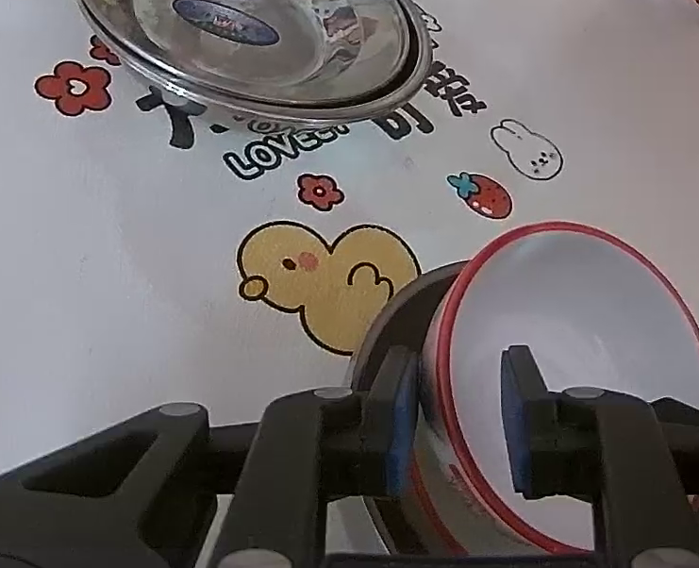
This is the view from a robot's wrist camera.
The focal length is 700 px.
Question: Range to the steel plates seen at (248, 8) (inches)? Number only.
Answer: 12.5

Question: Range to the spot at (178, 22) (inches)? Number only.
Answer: 11.4

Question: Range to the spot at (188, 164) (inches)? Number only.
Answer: 10.2

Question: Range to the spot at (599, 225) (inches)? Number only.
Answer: 13.0

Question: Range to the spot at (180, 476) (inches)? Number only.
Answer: 3.4

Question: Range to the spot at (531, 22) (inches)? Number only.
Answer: 17.3

